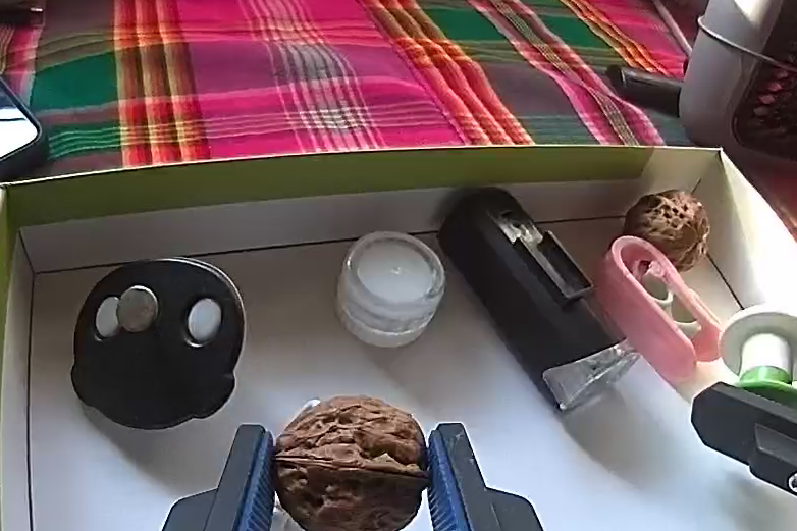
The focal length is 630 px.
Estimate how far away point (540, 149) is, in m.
0.183
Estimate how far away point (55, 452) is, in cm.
13.6
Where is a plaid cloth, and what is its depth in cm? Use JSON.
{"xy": [351, 50], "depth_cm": 26.5}
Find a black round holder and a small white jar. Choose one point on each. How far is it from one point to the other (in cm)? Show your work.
Black round holder: pixel (159, 342), depth ≈ 13.5 cm
Small white jar: pixel (391, 289), depth ≈ 16.0 cm
Gap in the image plane ≈ 5.4 cm
Depth gap = 16.0 − 13.5 = 2.5 cm
Distance = √(gap in the image plane² + depth gap²) = √(5.4² + 2.5²) = 6.0 cm
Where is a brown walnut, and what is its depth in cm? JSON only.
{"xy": [348, 480], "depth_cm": 10.9}
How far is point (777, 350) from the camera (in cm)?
15.0
